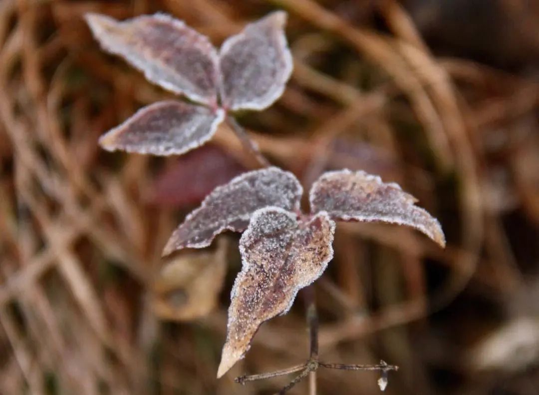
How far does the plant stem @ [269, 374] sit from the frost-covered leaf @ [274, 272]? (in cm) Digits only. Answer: 2.7
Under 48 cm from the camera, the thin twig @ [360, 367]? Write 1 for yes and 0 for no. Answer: 1
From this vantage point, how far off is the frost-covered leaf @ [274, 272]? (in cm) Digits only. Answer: 18.7
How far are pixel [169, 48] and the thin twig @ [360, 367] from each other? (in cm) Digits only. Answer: 10.0
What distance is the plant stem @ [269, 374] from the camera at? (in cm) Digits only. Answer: 19.8
